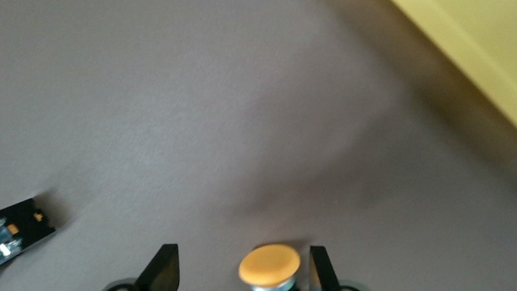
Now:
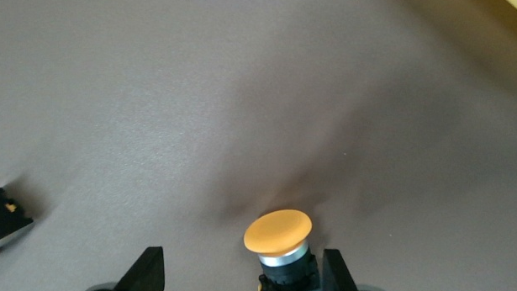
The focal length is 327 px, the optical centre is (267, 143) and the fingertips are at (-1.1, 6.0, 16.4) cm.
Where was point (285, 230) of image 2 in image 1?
[276, 265]
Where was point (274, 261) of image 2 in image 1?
out of view
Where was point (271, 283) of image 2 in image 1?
out of view
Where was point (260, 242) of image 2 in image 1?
[253, 274]
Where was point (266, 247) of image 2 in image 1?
[258, 279]
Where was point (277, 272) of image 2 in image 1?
out of view
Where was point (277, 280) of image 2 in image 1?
out of view
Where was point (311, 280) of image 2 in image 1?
out of view
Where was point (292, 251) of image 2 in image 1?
[281, 284]
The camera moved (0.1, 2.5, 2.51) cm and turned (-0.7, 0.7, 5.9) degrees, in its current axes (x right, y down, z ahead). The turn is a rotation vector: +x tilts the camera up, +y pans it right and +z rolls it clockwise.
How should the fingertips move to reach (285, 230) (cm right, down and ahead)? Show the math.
Match in image 1: (276, 265)
Lens distortion: small
Corrected for the turn = (276, 265) rotated by (0.7, -0.7, -5.9) degrees = (284, 259)
Parallax in y = 259 − 230 = 29 px
Pixels from centre = 259 − 143 = 116 px
Depth = (focal length × move down − pixels from centre × move ahead) / parallax = (327 × 2.5 − 116 × 2.51) / 29 = (817.5 − 291.16) / 29 = 526.34 / 29 = 18.1 cm
Right of the camera = (x − centre x) × depth / focal length = (285 − 267) × 18.1 / 327 = 1.0 cm
Down from the camera = (y − centre y) × depth / focal length = (230 − 143) × 18.1 / 327 = 4.8 cm
From the fingertips = (right, down, depth) − fingertips = (1.0, 4.8, 18.1) − (-1.1, 6.0, 16.4) = (2.1, -1.2, 1.7) cm
Would closing now pinch that exact spot? no
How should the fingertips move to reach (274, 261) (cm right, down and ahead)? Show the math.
Match in image 1: out of view, so can't triangulate
Depth ≈ 17.3 cm
Right of the camera = (x − centre x) × depth / focal length = (274 − 267) × 17.3 / 327 = 0.4 cm
Down from the camera = (y − centre y) × depth / focal length = (261 − 143) × 17.3 / 327 = 6.2 cm
From the fingertips = (right, down, depth) − fingertips = (0.4, 6.2, 17.3) − (-1.1, 6.0, 16.4) = (1.5, 0.2, 0.9) cm
Would closing now pinch that exact spot? maybe
